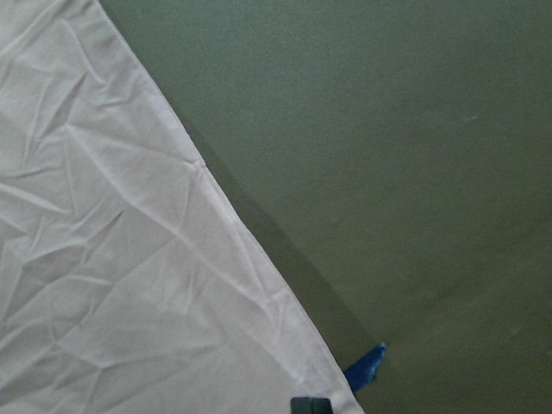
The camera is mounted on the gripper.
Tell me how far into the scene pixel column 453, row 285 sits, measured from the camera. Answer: 17.0 centimetres
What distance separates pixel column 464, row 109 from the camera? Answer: 17.4 centimetres
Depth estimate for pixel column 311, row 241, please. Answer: 18.2 centimetres
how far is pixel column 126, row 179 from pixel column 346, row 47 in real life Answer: 12.4 centimetres
